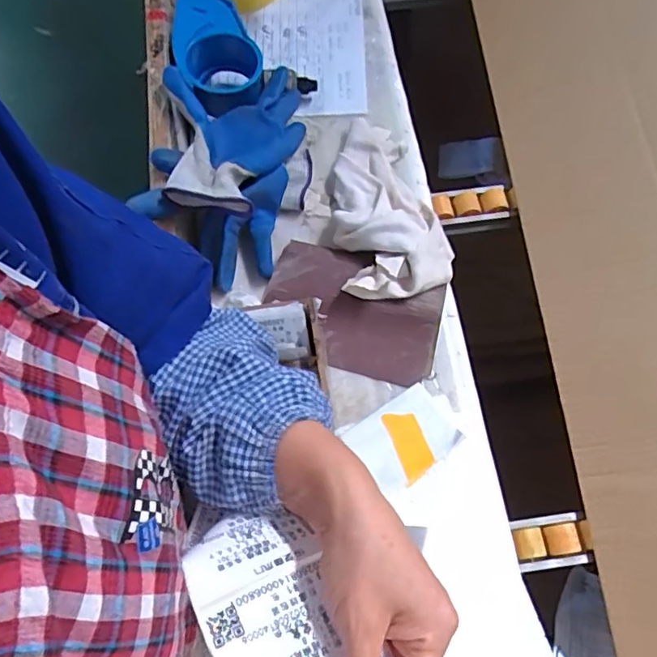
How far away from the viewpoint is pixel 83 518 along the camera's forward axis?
0.217 metres

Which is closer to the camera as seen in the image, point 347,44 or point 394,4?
point 347,44

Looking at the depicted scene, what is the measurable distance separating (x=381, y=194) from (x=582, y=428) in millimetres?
282

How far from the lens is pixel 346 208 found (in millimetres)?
537

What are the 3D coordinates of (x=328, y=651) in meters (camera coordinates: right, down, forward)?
(0.000, 0.166, 0.273)

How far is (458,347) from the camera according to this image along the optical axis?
19.51 inches

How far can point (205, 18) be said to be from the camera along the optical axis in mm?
591

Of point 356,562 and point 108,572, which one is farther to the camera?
point 356,562

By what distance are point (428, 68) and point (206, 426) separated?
0.707 meters

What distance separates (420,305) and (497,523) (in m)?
0.195

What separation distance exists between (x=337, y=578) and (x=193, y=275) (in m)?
0.200

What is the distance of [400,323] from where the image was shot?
48.9 centimetres

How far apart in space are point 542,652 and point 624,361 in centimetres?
26.4

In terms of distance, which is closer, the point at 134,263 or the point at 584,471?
the point at 134,263

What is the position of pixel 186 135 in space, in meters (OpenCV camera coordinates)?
(-0.140, -0.190, 0.572)

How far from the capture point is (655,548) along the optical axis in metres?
0.425

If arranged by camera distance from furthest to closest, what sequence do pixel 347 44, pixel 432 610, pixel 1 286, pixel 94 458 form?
pixel 347 44 > pixel 432 610 > pixel 94 458 > pixel 1 286

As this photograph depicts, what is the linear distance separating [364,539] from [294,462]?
0.059 meters

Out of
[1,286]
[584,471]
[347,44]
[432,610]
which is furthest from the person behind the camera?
[347,44]

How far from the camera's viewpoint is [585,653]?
1.464 feet

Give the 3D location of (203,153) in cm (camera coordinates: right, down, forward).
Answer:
(-10.5, -14.6, 48.4)

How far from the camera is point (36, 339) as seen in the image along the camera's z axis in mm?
216

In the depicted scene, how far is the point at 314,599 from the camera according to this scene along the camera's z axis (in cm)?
28.9
